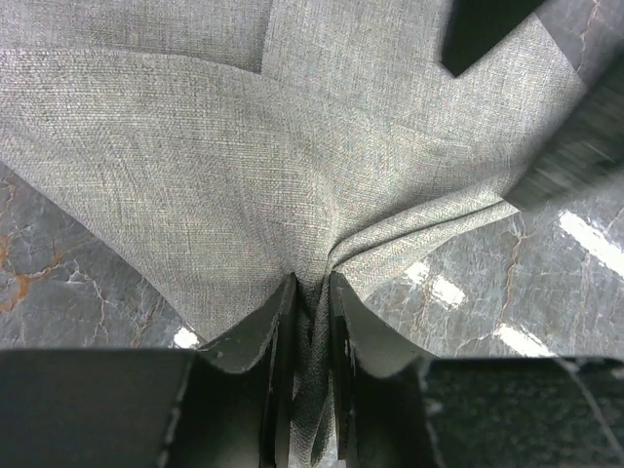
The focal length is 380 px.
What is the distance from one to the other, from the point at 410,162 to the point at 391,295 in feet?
0.211

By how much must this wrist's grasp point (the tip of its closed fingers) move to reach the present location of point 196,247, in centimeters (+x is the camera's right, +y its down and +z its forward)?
(-4.7, -1.4, 0.4)

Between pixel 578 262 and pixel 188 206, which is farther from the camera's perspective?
pixel 578 262

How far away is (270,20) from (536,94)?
14.0cm

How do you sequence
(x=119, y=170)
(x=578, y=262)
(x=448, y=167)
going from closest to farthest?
(x=119, y=170) → (x=448, y=167) → (x=578, y=262)

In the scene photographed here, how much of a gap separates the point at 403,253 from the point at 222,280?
0.259 feet

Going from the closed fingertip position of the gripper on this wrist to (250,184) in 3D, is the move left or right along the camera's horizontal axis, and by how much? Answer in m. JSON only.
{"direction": "left", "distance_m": 0.023}

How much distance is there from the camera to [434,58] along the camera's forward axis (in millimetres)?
183

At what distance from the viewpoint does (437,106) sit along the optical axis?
0.185 m

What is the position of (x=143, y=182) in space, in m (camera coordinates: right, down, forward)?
(-0.065, -0.020, 0.143)

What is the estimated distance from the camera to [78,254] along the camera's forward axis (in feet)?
0.513

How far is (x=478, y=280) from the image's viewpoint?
0.640ft

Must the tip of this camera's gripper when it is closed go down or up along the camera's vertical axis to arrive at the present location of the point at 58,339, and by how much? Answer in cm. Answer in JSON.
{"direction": "down", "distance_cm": 2.4}

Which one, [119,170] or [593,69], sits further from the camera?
[593,69]

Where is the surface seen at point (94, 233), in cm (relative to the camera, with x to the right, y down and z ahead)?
(-9.0, -0.1, 15.2)

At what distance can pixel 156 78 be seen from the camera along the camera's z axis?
0.124 m

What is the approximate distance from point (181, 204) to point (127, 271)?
41 millimetres

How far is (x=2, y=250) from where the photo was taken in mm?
151

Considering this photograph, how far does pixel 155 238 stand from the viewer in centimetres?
15.1

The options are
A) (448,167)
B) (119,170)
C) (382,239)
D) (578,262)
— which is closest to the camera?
(119,170)

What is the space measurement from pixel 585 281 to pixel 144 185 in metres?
0.228

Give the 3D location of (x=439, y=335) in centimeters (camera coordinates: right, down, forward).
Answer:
(6.1, 5.0, 19.0)

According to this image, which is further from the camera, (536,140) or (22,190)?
(536,140)

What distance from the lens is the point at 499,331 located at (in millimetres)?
197

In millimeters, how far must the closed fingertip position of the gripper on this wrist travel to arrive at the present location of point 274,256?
19

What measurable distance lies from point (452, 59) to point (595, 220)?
0.149 m

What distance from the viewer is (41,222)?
154 mm
